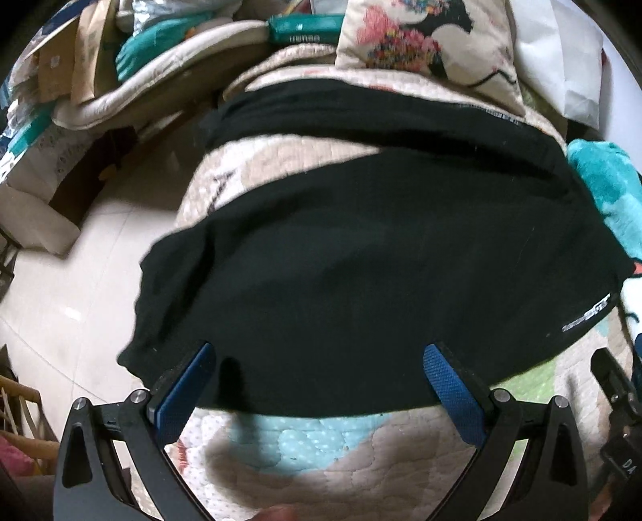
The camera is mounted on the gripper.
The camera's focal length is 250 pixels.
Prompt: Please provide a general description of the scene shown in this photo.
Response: The photo looks down on a cushioned surface with a pale, quilted patchwork cover, on which a piece of black fabric is spread out. A patterned cushion, bags and other household items lie around it, and a pale tiled floor is visible on the left. Two dark gripper jaws with blue pads extend into the view from the bottom.

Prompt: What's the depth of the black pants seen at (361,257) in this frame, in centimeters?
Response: Approx. 14.2 cm.

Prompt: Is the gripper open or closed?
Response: The gripper is open.

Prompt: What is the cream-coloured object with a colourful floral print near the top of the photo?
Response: A cushion.

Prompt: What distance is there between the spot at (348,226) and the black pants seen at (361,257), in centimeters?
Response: Approx. 2.3 cm.

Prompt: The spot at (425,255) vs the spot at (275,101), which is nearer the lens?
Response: The spot at (425,255).

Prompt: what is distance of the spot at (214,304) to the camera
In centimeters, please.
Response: Approx. 13.4 cm.

